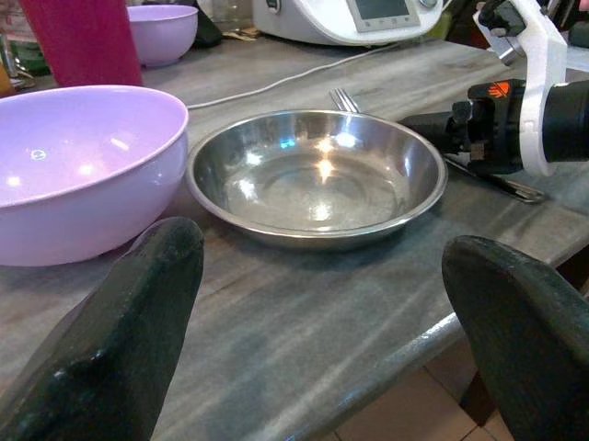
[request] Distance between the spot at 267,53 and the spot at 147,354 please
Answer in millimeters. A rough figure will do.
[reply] 572 millimeters
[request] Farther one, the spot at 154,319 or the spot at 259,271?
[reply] the spot at 259,271
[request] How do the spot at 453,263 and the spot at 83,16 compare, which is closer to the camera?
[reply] the spot at 453,263
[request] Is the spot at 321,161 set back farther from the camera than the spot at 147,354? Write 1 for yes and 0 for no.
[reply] 1
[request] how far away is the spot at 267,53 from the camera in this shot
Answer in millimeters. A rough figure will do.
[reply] 567 millimeters
